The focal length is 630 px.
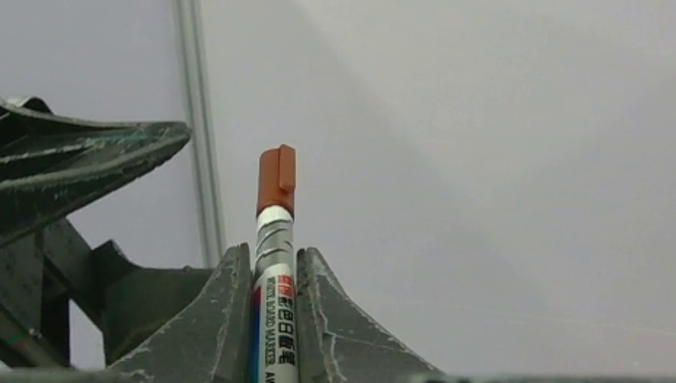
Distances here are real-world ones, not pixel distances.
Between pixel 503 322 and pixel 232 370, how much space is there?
2.412 feet

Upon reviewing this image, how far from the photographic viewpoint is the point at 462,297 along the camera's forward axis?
80.1 centimetres

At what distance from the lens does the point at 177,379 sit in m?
0.071

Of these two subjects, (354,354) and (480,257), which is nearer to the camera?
(354,354)

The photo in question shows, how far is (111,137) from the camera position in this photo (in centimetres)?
20.5

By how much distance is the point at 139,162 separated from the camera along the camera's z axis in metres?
0.192

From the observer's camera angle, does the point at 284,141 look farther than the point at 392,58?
Yes

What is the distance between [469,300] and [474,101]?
0.245m

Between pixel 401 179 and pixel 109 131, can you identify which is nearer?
pixel 109 131

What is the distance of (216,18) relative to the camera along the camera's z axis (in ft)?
3.021

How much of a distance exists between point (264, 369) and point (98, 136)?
0.428 ft

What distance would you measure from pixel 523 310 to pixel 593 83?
0.271m

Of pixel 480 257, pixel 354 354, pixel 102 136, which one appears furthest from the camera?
pixel 480 257

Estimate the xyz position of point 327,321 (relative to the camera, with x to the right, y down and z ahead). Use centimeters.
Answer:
(-0.2, 2.0, 9.6)

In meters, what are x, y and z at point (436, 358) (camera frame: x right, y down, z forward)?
(0.126, 0.219, 0.837)

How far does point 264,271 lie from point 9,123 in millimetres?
144

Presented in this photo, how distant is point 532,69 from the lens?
2.304 feet

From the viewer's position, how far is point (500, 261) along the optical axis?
2.516 ft

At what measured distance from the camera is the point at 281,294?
0.128 m

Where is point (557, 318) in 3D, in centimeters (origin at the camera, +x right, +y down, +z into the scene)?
(24.9, 14.5, 74.4)

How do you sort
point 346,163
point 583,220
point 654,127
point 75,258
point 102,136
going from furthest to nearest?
1. point 346,163
2. point 583,220
3. point 654,127
4. point 75,258
5. point 102,136

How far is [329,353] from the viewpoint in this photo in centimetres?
8.4

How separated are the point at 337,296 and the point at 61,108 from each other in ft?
2.578
